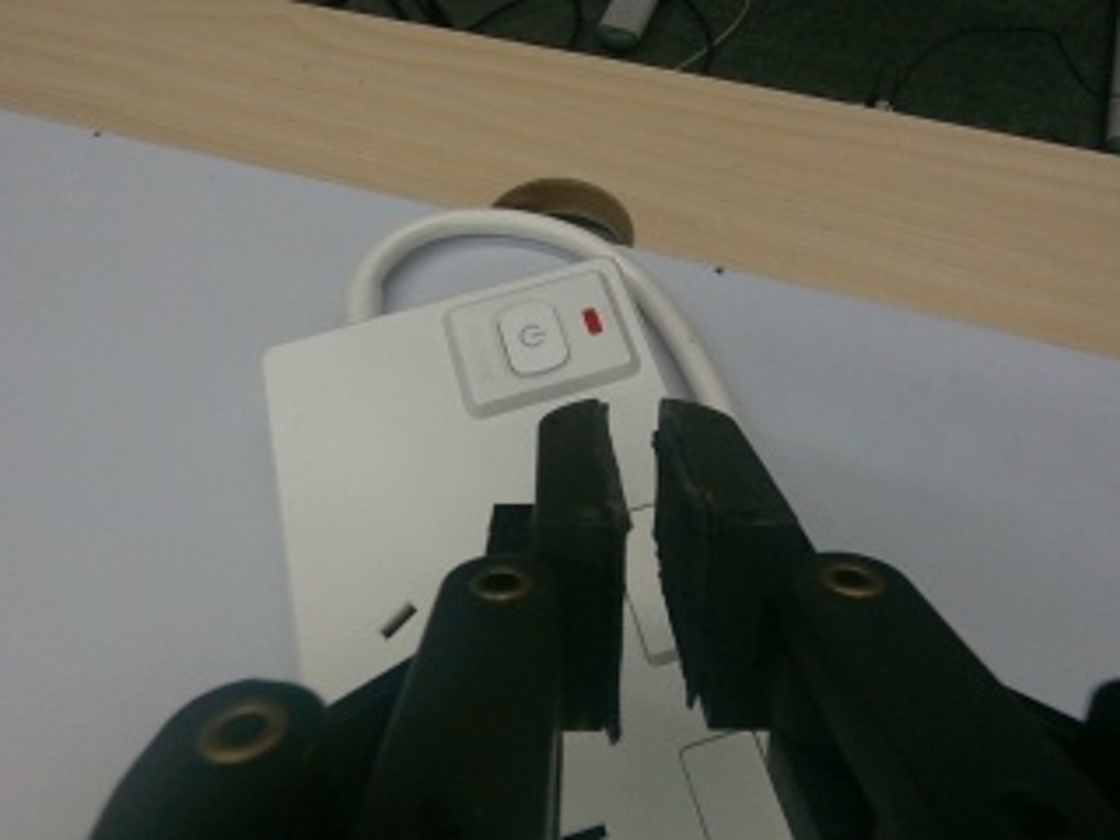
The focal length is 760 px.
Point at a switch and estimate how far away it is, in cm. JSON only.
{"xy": [533, 341], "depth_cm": 16.7}
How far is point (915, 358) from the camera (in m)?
0.190
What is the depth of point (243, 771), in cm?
5.3
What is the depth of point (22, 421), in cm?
19.6
